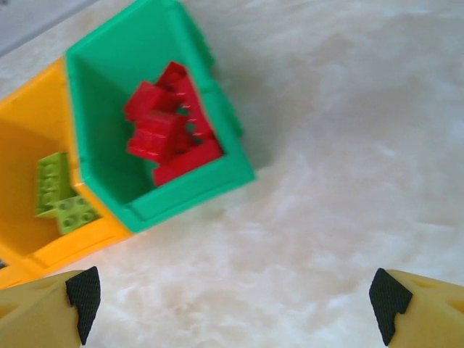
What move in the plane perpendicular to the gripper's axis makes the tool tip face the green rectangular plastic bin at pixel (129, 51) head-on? 10 cm left, 6 cm up
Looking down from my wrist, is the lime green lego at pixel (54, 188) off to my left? Yes
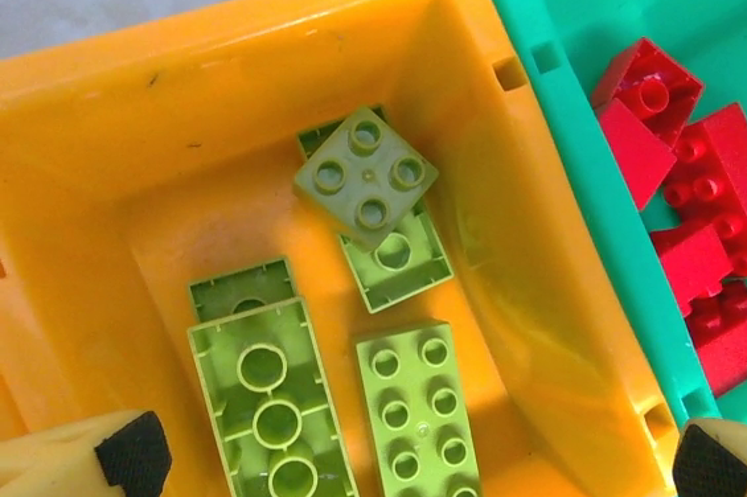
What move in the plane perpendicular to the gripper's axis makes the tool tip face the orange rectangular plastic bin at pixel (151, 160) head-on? 8 cm left, 3 cm up
